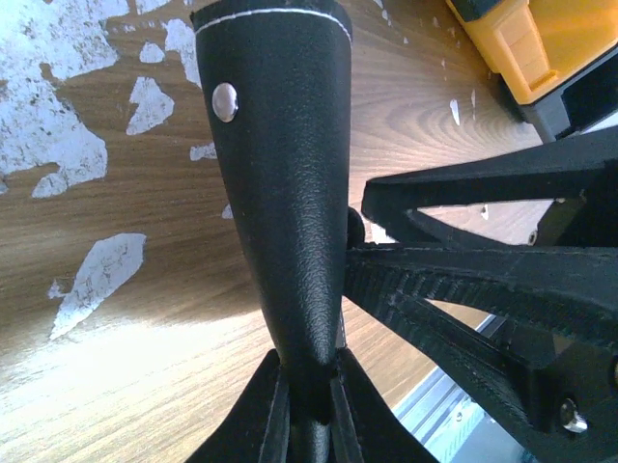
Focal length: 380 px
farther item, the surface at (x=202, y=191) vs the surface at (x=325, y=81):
surface at (x=202, y=191)
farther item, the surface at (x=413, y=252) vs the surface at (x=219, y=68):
surface at (x=413, y=252)
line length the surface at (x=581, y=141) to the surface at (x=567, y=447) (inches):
3.2
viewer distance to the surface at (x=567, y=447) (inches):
3.8
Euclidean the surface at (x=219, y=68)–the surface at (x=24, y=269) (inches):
3.1
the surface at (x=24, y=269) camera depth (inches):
3.9
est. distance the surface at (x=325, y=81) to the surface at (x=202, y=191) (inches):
3.2
